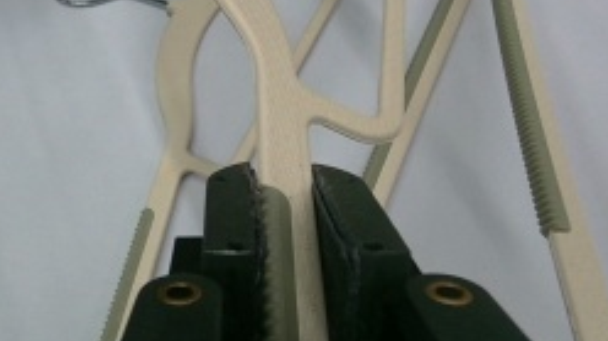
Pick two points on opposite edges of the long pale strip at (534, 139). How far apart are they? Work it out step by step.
Real size ~ 1.5 cm
Edges: (520, 143), (558, 133)
Size in pixels = sqrt((558 - 520)**2 + (143 - 133)**2) = 39 px
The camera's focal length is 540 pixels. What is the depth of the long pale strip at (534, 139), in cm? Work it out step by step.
Distance from the camera = focal length * real size / size in pixels = 540 * 1.5 / 39 = 20.8 cm
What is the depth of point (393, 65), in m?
0.231
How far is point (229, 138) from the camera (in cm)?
22.9
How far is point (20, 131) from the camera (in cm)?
24.3
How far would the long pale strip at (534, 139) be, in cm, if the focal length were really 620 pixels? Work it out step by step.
Distance from the camera = focal length * real size / size in pixels = 620 * 1.5 / 39 = 23.8 cm
